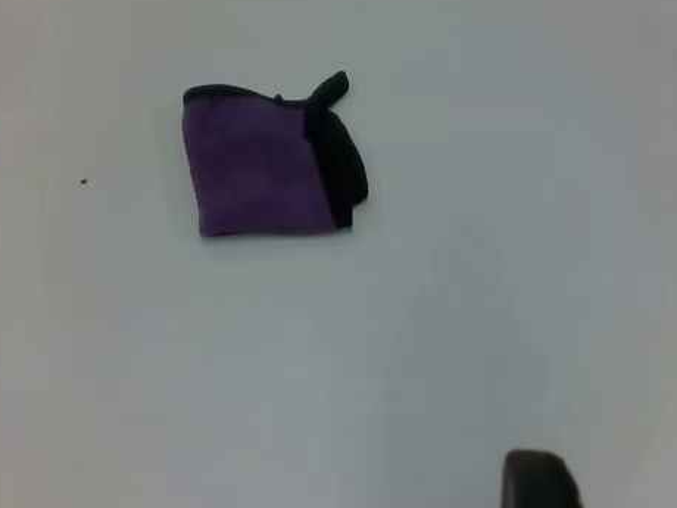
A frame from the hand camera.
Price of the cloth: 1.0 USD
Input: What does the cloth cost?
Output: The cloth costs 1.0 USD.
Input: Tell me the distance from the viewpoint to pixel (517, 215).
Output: The camera is 22.3 inches from pixel (517, 215).
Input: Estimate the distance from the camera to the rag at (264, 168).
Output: I'd estimate 22.4 inches.
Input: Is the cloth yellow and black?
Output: No, the cloth is purple and black.
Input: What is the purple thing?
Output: A piece of fabric with black trim.
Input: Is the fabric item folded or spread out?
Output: It appears to be folded into a compact shape.
